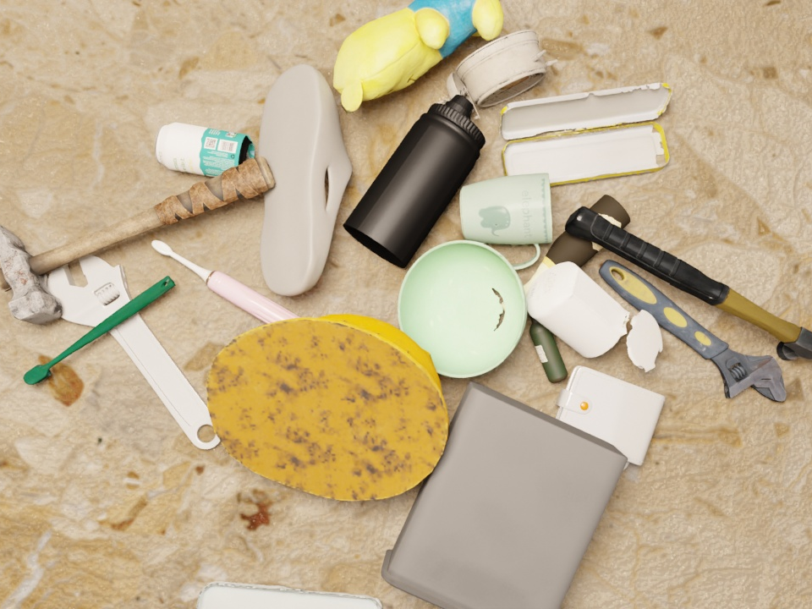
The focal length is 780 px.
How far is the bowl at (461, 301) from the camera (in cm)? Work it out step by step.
Edge pixels: (461, 240), (461, 378)
True span ≈ 15.7 cm
Apparent span = 378 - 240 = 138 px
Depth = focal length * true span / apparent span = 780 * 15.7 / 138 = 88.7 cm
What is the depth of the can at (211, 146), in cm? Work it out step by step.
Edge pixels: (156, 139), (254, 156)
True span ≈ 11.6 cm
Apparent span = sqrt((254 - 156)^2 + (156 - 139)^2) = 99 px
Depth = focal length * true span / apparent span = 780 * 11.6 / 99 = 91.4 cm
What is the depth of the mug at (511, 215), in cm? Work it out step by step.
Edge pixels: (517, 175), (517, 269)
True span ≈ 11.1 cm
Apparent span = 269 - 175 = 94 px
Depth = focal length * true span / apparent span = 780 * 11.1 / 94 = 92.1 cm
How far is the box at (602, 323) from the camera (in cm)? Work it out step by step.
Edge pixels: (531, 280), (655, 363)
True span ≈ 17.1 cm
Apparent span = sqrt((655 - 531)^2 + (363 - 280)^2) = 149 px
Depth = focal length * true span / apparent span = 780 * 17.1 / 149 = 89.5 cm
